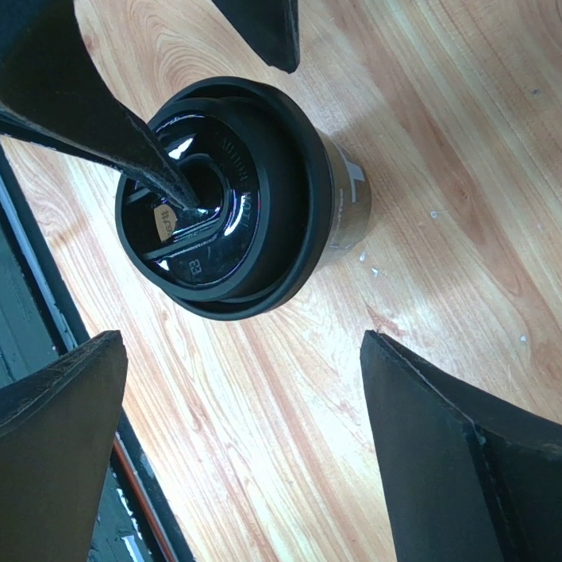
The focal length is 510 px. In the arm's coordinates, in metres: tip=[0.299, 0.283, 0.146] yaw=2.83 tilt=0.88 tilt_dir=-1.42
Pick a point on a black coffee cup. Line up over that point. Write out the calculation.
Black coffee cup: pixel (230, 252)
Where the gripper would land: (366, 288)
Error right in the image ≈ -0.016 m
Error up in the image ≈ 0.025 m
Image right, in the arm's axes = (cos(yaw), sin(yaw)) = (cos(2.83), sin(2.83)) = (-0.952, 0.307)
Image up, in the arm's axes = (-sin(yaw), cos(yaw)) = (-0.307, -0.952)
Move = error right * image right + error up * image up = -0.016 * (-0.952, 0.307) + 0.025 * (-0.307, -0.952) = (0.008, -0.029) m
Goal = tip + move = (0.299, 0.283) + (0.008, -0.029) = (0.307, 0.254) m
Length of the move = sqrt(0.008^2 + (-0.029)^2) = 0.030 m
Already lined up (within 0.02 m)? 0.030 >= 0.02, so no
